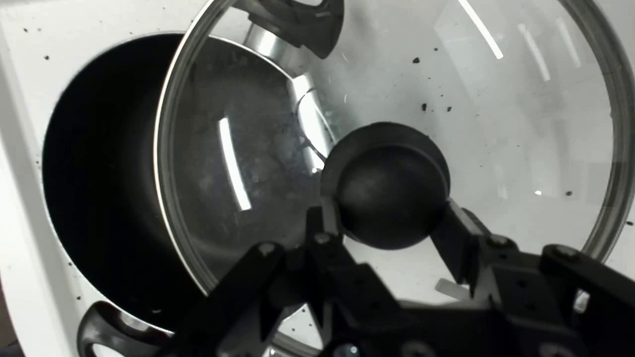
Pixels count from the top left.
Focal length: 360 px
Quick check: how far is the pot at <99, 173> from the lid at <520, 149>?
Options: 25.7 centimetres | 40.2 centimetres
40.2 centimetres

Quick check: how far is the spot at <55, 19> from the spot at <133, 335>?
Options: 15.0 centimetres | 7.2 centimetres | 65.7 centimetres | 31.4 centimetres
31.4 centimetres

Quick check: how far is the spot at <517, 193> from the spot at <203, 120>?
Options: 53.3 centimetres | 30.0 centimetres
30.0 centimetres

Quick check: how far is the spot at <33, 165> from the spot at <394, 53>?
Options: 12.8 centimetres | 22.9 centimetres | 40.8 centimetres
40.8 centimetres

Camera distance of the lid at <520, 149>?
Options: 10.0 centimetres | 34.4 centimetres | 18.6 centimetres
34.4 centimetres

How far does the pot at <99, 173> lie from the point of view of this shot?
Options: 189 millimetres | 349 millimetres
349 millimetres

